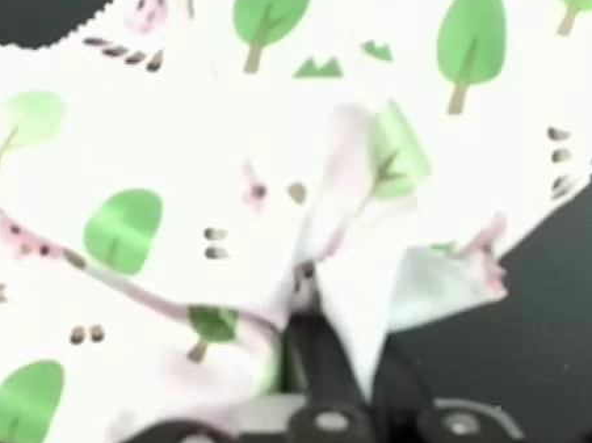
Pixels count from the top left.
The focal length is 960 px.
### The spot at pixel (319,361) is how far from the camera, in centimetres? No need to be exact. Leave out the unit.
15

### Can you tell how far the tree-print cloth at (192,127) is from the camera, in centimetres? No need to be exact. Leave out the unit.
18

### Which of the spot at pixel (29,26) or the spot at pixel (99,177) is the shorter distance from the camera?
spot at pixel (99,177)

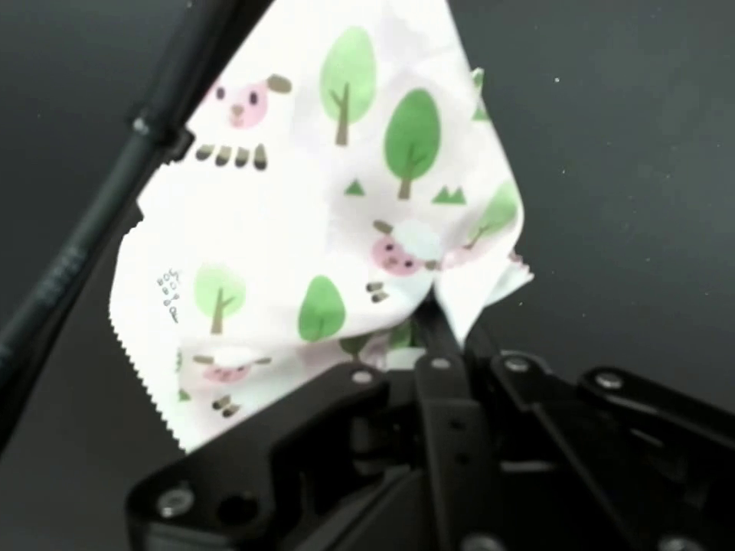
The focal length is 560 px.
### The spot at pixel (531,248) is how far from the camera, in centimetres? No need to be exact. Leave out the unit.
40

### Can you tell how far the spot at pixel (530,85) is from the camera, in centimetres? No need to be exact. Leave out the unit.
38

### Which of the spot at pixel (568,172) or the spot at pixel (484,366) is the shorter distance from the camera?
spot at pixel (484,366)

